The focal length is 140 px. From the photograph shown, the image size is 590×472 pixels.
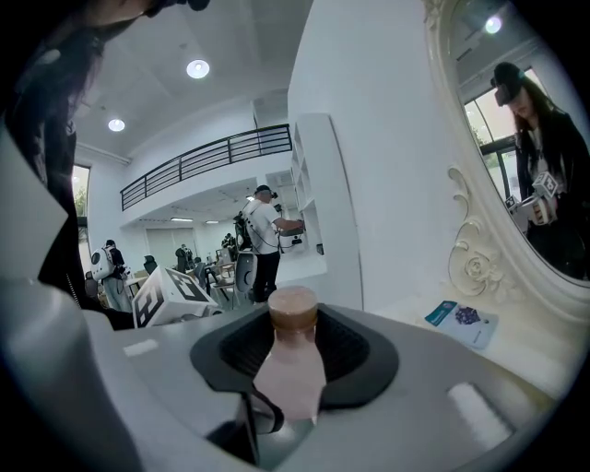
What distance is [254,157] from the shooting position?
9.858ft

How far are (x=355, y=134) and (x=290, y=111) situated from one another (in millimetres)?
2599

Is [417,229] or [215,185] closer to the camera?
[417,229]

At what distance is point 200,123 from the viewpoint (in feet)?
9.763

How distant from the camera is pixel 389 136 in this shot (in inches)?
16.45

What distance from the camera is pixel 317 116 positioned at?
2.762 feet

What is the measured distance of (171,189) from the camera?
297.7cm

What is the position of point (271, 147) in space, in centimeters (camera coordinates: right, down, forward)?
(-59.2, -215.7, 310.9)

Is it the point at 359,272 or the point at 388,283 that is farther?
the point at 359,272

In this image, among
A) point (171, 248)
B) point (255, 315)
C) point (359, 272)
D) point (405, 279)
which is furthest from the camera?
point (171, 248)

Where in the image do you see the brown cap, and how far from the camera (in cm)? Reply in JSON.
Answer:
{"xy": [292, 309], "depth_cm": 8.5}

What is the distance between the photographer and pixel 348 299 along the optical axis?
36.74 inches

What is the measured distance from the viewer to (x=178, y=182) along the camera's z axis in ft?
9.751

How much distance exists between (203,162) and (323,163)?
11.915ft

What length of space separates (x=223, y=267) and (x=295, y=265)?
198.8 cm

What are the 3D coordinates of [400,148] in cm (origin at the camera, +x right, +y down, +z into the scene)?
(38.3, -31.0, 38.9)

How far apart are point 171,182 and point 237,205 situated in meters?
2.181

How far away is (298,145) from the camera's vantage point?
3.685 feet
